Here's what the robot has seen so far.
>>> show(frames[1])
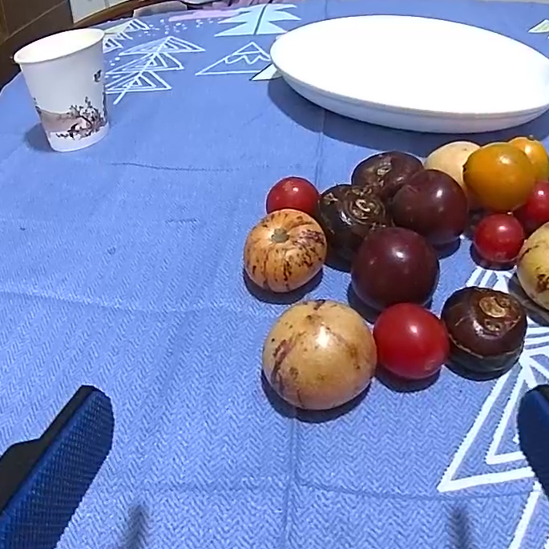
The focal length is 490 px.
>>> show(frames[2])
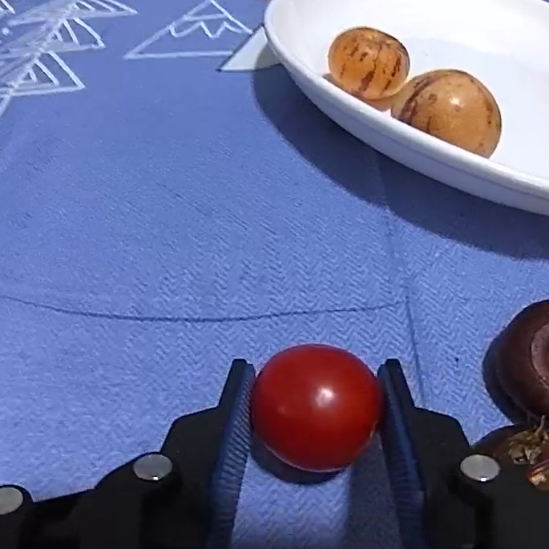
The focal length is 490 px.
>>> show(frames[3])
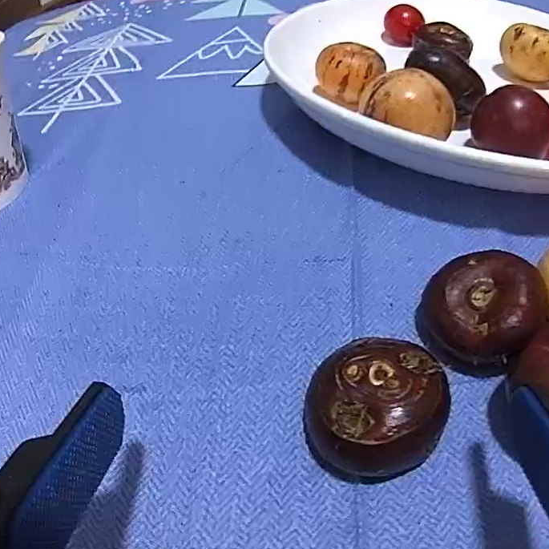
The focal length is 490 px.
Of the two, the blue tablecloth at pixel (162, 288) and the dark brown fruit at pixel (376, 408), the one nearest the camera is the dark brown fruit.
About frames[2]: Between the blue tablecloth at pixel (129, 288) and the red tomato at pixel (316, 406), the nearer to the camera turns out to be the red tomato.
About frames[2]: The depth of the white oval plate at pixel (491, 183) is 0.158 meters.
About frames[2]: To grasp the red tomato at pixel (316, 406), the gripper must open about 0.029 meters.
